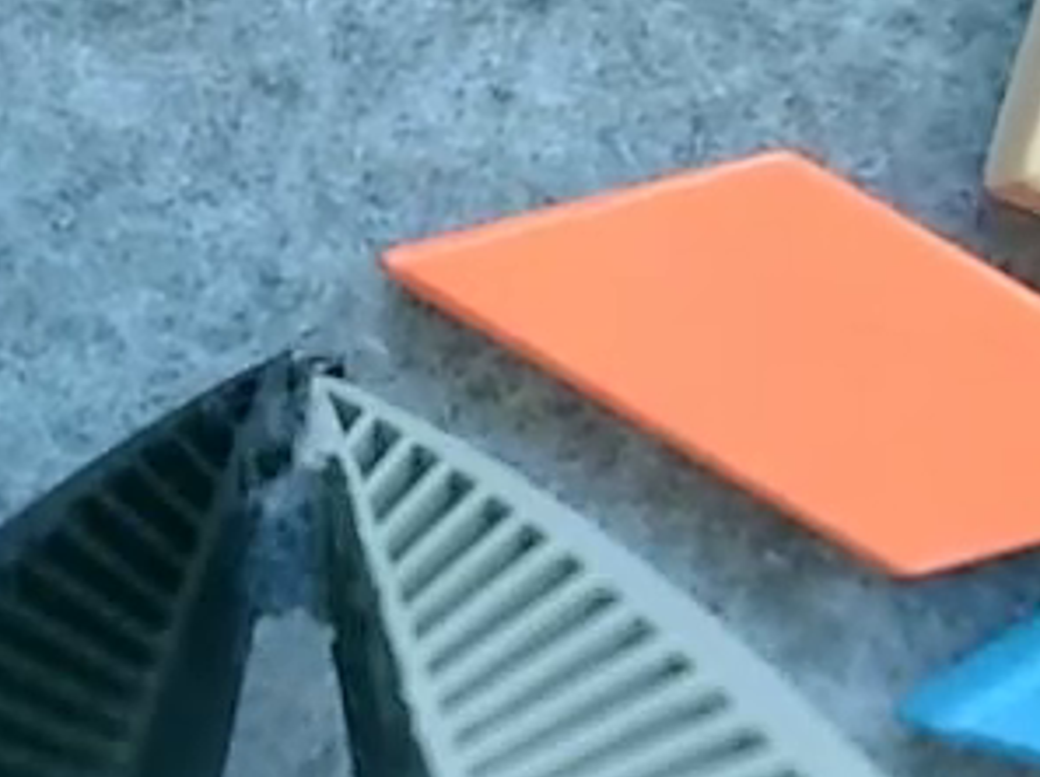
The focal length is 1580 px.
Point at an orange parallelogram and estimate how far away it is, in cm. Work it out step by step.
Pixel: (821, 348)
Endpoints: (763, 499), (920, 230)
Size in the image = √((920 - 763)² + (499 - 230)²) = 311 px
Actual size ≈ 2.4 cm
Distance = focal length · actual size / size in the image = 1580 · 2.4 / 311 = 12.2 cm
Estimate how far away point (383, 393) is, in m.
0.131
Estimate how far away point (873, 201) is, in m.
0.125
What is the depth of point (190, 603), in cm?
9.9
